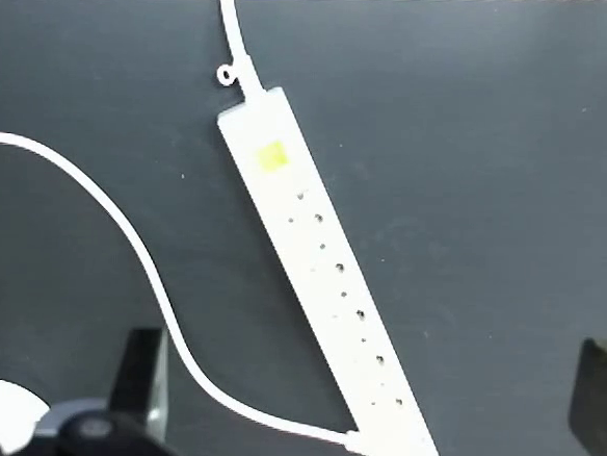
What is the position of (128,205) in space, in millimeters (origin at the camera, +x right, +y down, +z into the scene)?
(-134, -17, 576)

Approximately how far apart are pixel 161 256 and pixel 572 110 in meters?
0.33

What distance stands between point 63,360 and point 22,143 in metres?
0.18

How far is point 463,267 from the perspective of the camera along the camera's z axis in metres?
0.61

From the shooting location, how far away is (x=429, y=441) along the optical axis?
0.65 meters

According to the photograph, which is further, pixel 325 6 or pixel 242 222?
pixel 242 222

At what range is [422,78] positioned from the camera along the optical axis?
0.57 metres

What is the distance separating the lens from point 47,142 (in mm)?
557

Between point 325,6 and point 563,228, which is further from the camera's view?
point 563,228

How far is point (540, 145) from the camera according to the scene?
1.950 ft

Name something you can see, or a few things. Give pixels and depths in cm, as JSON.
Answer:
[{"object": "long white plastic power strip", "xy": [326, 283], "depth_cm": 58.6}]

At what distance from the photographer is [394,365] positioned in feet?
2.02

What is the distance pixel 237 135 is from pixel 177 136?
5.5 centimetres

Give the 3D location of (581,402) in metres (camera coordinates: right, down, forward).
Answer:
(0.058, 0.037, 0.164)

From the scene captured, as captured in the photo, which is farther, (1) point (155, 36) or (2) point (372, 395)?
(2) point (372, 395)

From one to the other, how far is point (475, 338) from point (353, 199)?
15.6cm

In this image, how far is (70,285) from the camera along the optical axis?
0.59 metres

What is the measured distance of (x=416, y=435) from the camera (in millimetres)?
636
